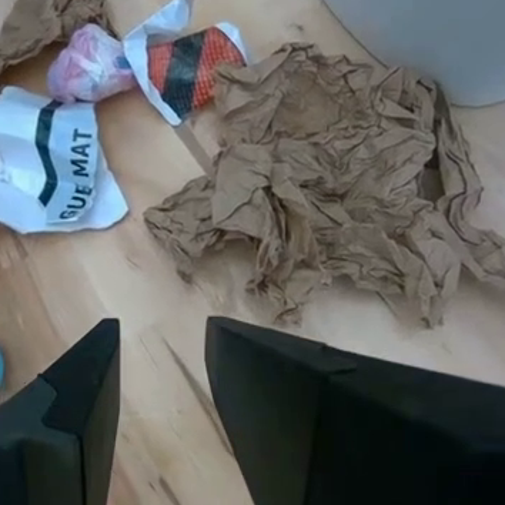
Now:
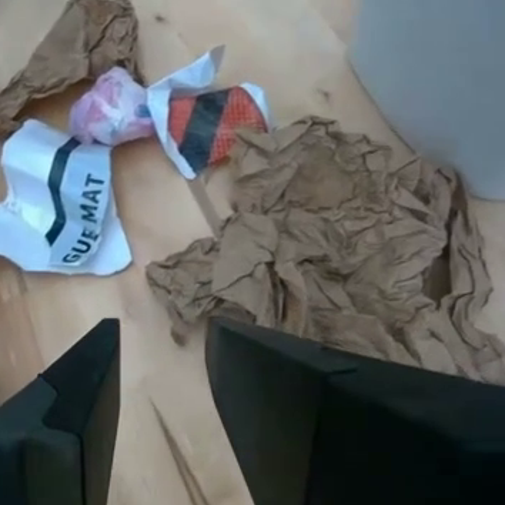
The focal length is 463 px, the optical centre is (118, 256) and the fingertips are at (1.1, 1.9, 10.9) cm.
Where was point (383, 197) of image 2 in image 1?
[369, 112]
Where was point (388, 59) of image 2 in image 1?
out of view
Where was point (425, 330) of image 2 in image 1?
[426, 230]
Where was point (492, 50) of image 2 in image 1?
out of view
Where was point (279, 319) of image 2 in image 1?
[283, 239]
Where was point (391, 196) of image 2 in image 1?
[377, 108]
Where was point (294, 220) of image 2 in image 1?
[284, 149]
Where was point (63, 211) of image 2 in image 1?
[54, 171]
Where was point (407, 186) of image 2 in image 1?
[391, 96]
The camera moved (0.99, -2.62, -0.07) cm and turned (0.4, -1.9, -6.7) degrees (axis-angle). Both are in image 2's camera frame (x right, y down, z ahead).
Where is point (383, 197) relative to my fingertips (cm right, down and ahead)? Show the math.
Same point in image 1: (369, 112)
Lens distortion: small
Without the rotation = (369, 112) rotated by (-0.4, 1.9, 6.7) degrees = (404, 144)
Parallax in y = 144 - 197 = -53 px
Pixels from centre = 144 - 256 = -112 px
Depth = (focal length * move down - pixels from centre * move ahead) / parallax = (463 * (-2.62) - (-112) * (-0.07)) / (-53) = (-1213.06 - 7.84) / (-53) = -1220.9 / (-53) = 23.0 cm
Right of the camera = (x - centre x) * depth / focal length = (383 - 118) * 23.0 / 463 = 13.2 cm
Down from the camera = (y - centre y) * depth / focal length = (197 - 256) * 23.0 / 463 = -2.9 cm
Offset = (right, down, depth) - fingertips = (13.2, -2.9, 23.0) - (1.1, 1.9, 10.9) = (12.1, -4.8, 12.1) cm
Would closing now pinch that exact spot? no
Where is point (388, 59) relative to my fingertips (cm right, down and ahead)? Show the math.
Same point in image 1: out of view, so can't triangulate
Estimated depth ~ 25.0 cm
Right of the camera ~ 14.7 cm
Down from the camera ~ -10.8 cm
Offset = (right, down, depth) - fingertips = (14.7, -10.8, 25.0) - (1.1, 1.9, 10.9) = (13.6, -12.7, 14.1) cm
Would closing now pinch that exact spot? no
